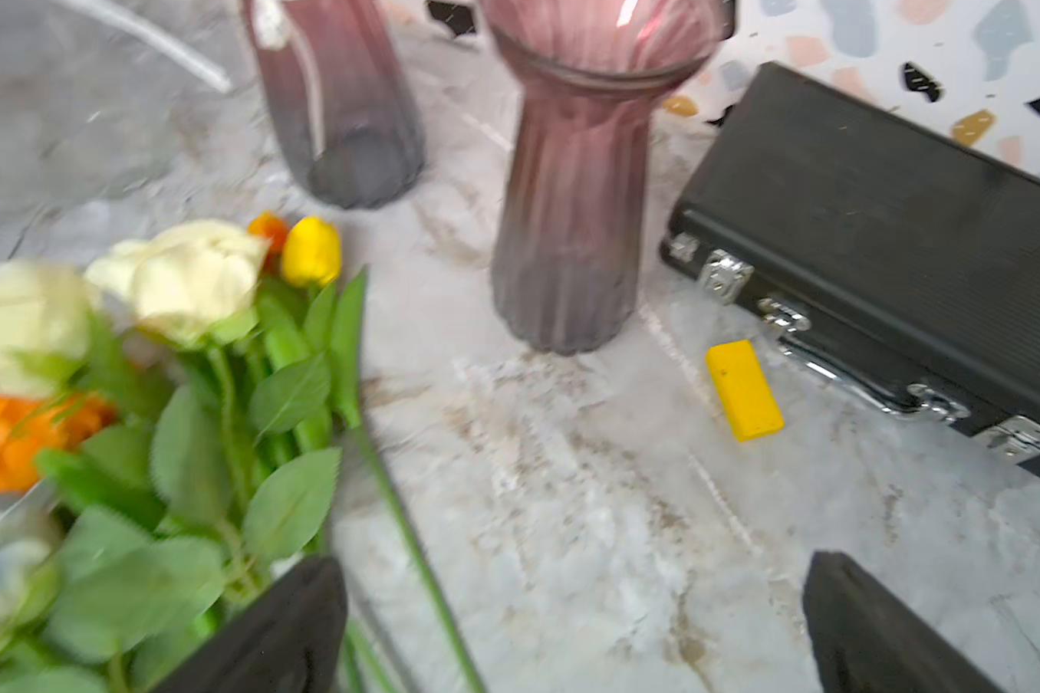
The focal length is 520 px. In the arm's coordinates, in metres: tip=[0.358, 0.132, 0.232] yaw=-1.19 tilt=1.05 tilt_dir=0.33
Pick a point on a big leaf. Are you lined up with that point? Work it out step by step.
Big leaf: pixel (290, 504)
Where the gripper would land if it went straight down: (541, 625)
Error right in the picture ~ -0.127 m
Error up in the picture ~ 0.043 m
Picture right, in the arm's axes = (cos(yaw), sin(yaw)) = (cos(-1.19), sin(-1.19)) = (0.372, -0.928)
Picture up, in the arm's axes = (-sin(yaw), cos(yaw)) = (0.928, 0.372)
Move = error right * picture right + error up * picture up = -0.127 * (0.372, -0.928) + 0.043 * (0.928, 0.372) = (-0.007, 0.134) m
Goal = tip + move = (0.358, 0.132) + (-0.007, 0.134) = (0.351, 0.266) m
Distance to move = sqrt((-0.007)**2 + 0.134**2) = 0.134 m
Lined up (within 0.02 m)? 0.134 >= 0.02, so no
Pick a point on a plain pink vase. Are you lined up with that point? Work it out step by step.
Plain pink vase: pixel (601, 9)
Where the gripper would land if it went straight down: (541, 625)
Error right in the picture ~ 0.009 m
Error up in the picture ~ 0.202 m
Picture right, in the arm's axes = (cos(yaw), sin(yaw)) = (cos(-1.19), sin(-1.19)) = (0.372, -0.928)
Picture up, in the arm's axes = (-sin(yaw), cos(yaw)) = (0.928, 0.372)
Move = error right * picture right + error up * picture up = 0.009 * (0.372, -0.928) + 0.202 * (0.928, 0.372) = (0.191, 0.067) m
Goal = tip + move = (0.358, 0.132) + (0.191, 0.067) = (0.549, 0.199) m
Distance to move = sqrt(0.191**2 + 0.067**2) = 0.202 m
Lined up (within 0.02 m)? 0.202 >= 0.02, so no
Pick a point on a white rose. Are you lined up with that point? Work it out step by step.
White rose: pixel (182, 277)
Where the gripper would land if it went straight down: (541, 625)
Error right in the picture ~ -0.196 m
Error up in the picture ~ 0.138 m
Picture right, in the arm's axes = (cos(yaw), sin(yaw)) = (cos(-1.19), sin(-1.19)) = (0.372, -0.928)
Picture up, in the arm's axes = (-sin(yaw), cos(yaw)) = (0.928, 0.372)
Move = error right * picture right + error up * picture up = -0.196 * (0.372, -0.928) + 0.138 * (0.928, 0.372) = (0.055, 0.233) m
Goal = tip + move = (0.358, 0.132) + (0.055, 0.233) = (0.413, 0.365) m
Distance to move = sqrt(0.055**2 + 0.233**2) = 0.239 m
Lined up (within 0.02 m)? 0.239 >= 0.02, so no
